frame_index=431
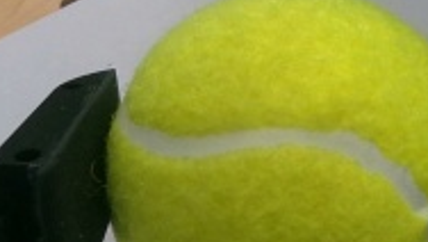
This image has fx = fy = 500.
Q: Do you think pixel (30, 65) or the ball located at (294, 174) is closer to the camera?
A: The ball located at (294, 174).
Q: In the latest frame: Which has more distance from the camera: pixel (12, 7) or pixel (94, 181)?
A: Pixel (12, 7).
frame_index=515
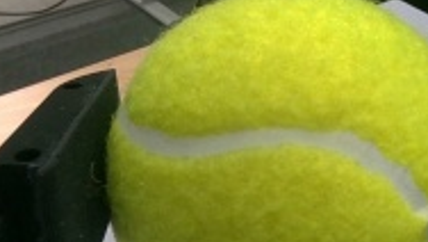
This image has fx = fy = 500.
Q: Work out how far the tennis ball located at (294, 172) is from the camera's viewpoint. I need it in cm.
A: Around 7.4cm.
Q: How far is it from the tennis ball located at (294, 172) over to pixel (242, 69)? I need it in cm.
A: Around 1.8cm.
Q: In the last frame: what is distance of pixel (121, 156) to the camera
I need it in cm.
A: Around 9.1cm.
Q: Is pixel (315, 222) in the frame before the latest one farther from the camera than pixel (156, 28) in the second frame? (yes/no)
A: No.
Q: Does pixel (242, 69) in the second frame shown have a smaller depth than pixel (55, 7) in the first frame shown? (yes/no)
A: Yes.
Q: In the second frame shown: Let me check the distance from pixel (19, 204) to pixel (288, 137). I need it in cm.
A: Around 4.3cm.
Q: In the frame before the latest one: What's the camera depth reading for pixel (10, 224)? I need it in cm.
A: Around 8.0cm.
